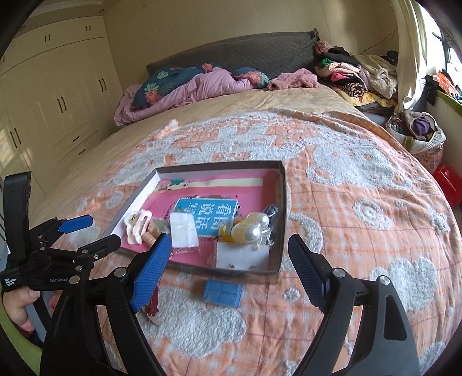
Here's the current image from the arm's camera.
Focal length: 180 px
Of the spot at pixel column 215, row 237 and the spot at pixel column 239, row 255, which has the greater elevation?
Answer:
The spot at pixel column 239, row 255 is higher.
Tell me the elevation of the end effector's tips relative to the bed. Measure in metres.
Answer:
I'd estimate 0.106 metres.
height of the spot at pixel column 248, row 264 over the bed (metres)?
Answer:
It's 0.017 metres up.
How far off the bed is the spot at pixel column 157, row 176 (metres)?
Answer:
It's 0.017 metres up.
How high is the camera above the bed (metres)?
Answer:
The camera is at 0.214 metres.
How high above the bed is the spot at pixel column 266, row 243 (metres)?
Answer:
It's 0.030 metres up.
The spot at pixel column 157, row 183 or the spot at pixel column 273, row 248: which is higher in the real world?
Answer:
It's the spot at pixel column 273, row 248.
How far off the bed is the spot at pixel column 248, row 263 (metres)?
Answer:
Its height is 0.019 metres.
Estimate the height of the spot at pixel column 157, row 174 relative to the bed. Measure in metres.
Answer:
It's 0.020 metres up.
